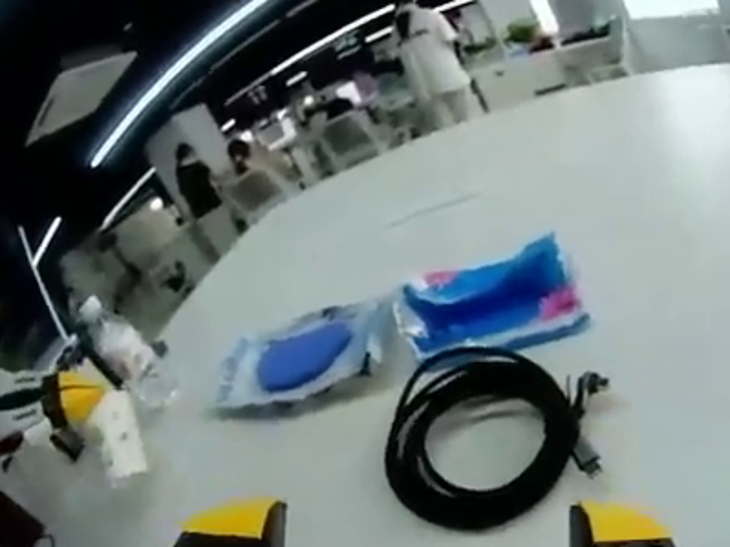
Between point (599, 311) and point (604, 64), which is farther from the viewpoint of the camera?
point (604, 64)

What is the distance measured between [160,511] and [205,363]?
23.7cm

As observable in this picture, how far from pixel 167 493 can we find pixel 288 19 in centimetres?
571.0

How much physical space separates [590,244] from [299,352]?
0.922 ft

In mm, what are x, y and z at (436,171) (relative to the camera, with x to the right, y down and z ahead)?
(126, -190, 686)

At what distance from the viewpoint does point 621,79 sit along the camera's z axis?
786 millimetres

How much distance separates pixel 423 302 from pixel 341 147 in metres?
2.729

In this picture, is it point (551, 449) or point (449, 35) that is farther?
point (449, 35)

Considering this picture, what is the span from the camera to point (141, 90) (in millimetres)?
3497

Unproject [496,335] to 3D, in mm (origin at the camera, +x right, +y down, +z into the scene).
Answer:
(90, 42, 252)

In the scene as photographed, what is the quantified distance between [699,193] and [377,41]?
3292 millimetres

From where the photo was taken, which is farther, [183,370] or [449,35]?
[449,35]

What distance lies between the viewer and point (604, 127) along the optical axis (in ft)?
1.692

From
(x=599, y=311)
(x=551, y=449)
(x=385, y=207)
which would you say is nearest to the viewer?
(x=551, y=449)

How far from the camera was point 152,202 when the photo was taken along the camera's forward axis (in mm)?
4641

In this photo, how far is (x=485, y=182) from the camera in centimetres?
52.9

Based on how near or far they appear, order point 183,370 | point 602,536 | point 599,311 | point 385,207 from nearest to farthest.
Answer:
point 602,536
point 599,311
point 183,370
point 385,207

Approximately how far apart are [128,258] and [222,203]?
2.097 metres

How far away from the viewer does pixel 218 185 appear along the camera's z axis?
315.8 centimetres

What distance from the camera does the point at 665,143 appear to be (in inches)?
14.97

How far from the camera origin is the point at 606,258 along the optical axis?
0.265 metres

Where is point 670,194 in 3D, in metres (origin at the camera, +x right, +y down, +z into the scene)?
(0.291, -0.089, 0.287)

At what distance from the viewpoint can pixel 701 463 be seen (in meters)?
0.110
